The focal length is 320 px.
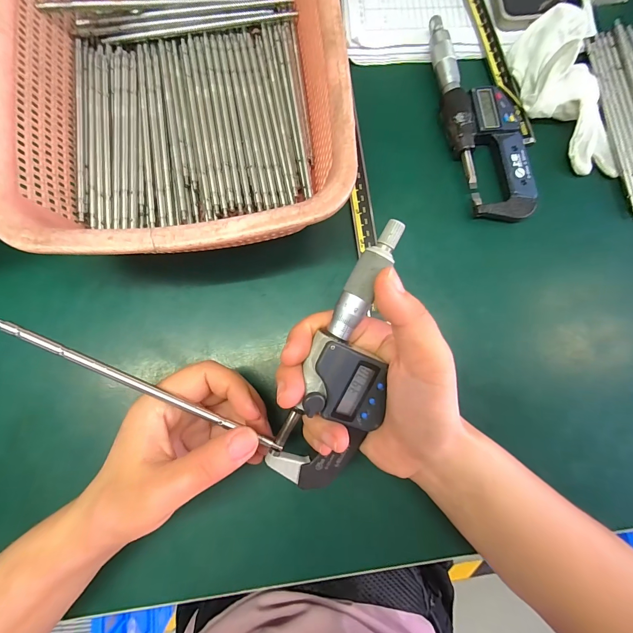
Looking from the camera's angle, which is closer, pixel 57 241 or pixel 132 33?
pixel 57 241

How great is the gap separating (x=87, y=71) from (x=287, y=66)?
0.16 m

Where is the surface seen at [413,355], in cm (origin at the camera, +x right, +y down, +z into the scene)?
(4.8, 2.0, 16.1)

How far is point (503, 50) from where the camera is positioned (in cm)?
28.5

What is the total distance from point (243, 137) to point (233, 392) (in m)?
0.20

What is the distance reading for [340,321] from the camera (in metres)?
0.17

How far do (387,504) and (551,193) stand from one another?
0.28 meters

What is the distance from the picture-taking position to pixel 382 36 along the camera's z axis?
288 mm

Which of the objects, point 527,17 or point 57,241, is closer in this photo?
point 57,241

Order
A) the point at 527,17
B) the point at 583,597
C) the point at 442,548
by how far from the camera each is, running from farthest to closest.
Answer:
the point at 527,17, the point at 442,548, the point at 583,597

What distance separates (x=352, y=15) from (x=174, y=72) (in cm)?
16.3

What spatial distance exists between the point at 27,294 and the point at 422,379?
11.75 inches

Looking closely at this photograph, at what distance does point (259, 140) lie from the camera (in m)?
0.25

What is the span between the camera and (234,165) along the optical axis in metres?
0.25

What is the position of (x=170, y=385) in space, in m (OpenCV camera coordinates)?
(-0.083, 0.040, 0.182)

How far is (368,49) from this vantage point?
28.6 cm

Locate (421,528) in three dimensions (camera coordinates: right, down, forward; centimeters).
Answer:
(7.4, 15.0, 22.6)

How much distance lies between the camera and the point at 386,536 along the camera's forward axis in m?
0.23

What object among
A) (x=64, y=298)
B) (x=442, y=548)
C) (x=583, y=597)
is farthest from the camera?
(x=64, y=298)

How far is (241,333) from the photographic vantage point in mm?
252

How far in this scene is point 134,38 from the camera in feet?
0.88

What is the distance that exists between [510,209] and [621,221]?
0.10 meters
